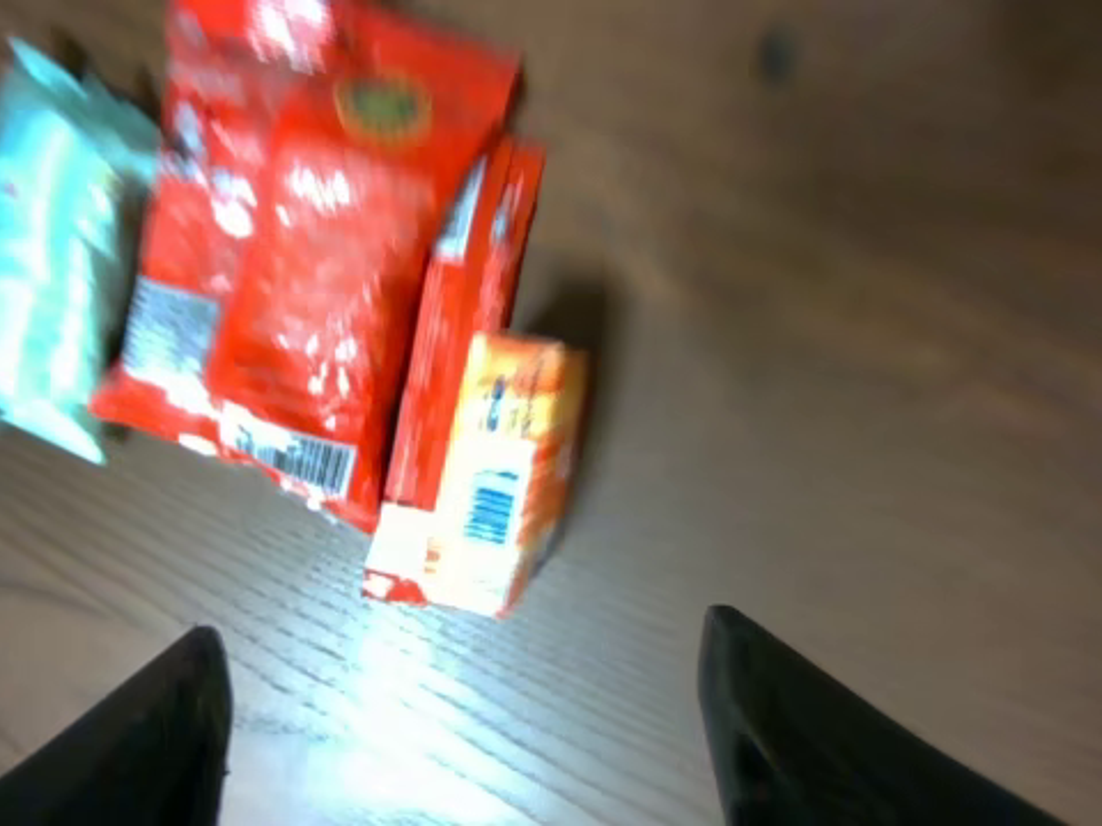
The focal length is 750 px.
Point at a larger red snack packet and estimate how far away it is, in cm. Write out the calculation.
Location: (375, 145)
Edges: (277, 479), (403, 76)
Apparent span = sqrt((403 - 277)^2 + (479 - 76)^2) = 422 px
True span ≈ 13.2 cm
Distance = focal length * true span / apparent span = 750 * 13.2 / 422 = 23.5 cm
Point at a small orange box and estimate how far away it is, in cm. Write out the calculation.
Location: (458, 551)
Edges: (424, 603), (561, 345)
Apparent span = sqrt((561 - 424)^2 + (603 - 345)^2) = 292 px
True span ≈ 7.8 cm
Distance = focal length * true span / apparent span = 750 * 7.8 / 292 = 20.0 cm
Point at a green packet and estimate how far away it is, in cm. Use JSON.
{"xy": [37, 262], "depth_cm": 25.5}
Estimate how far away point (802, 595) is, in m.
0.227
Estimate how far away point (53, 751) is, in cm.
6.5
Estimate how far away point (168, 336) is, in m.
0.233
